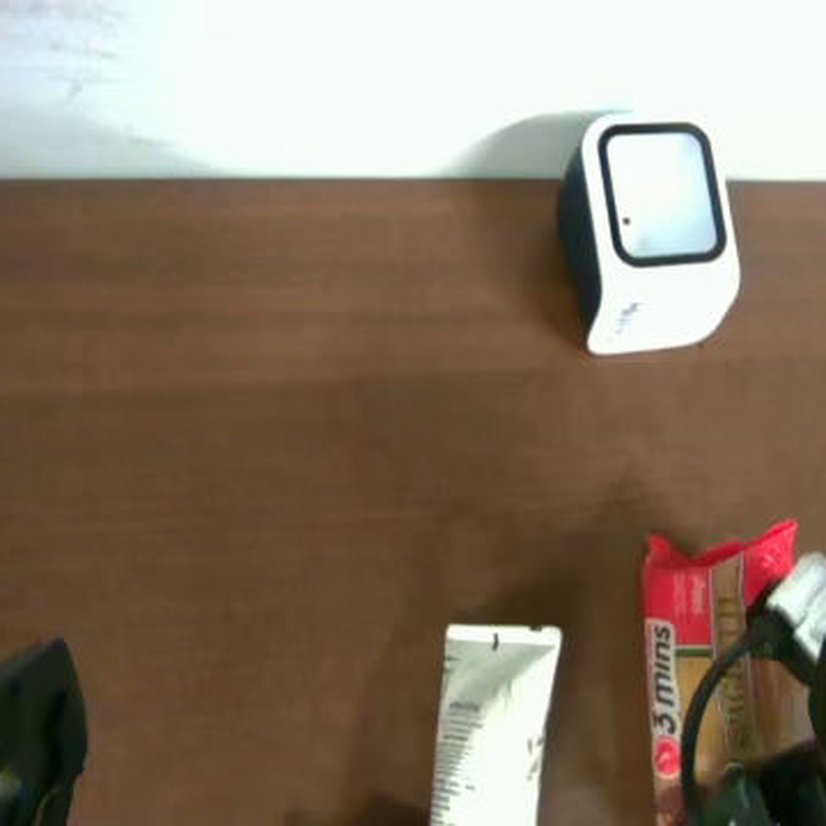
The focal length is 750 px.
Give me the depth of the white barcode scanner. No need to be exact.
44 centimeters
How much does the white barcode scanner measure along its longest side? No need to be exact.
15 centimeters
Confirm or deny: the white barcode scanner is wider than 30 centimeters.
nope
